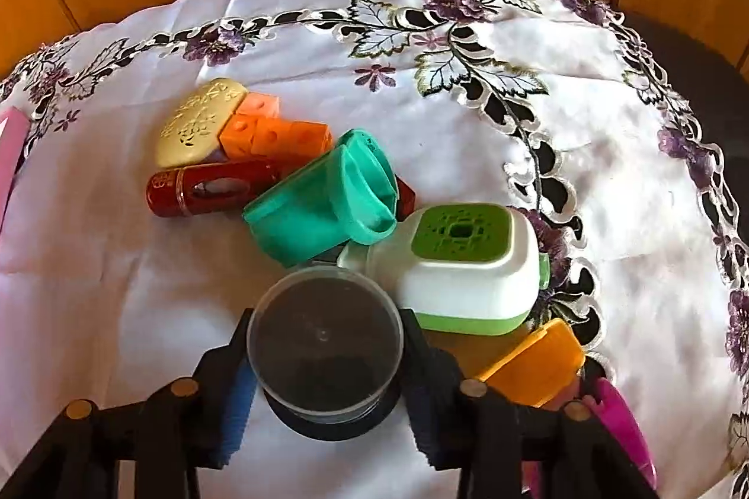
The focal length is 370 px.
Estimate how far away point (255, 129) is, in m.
0.194
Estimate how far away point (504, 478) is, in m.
0.048
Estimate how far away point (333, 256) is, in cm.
16.0
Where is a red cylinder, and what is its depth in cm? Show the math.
Position in the image: (205, 188)
Edges: (210, 163), (217, 210)
Apparent size = sqrt((217 - 210)^2 + (210 - 163)^2) = 48 px
True size: about 2.5 cm
Distance from the camera = focal length * true size / apparent size = 370 * 2.5 / 48 = 19.3 cm
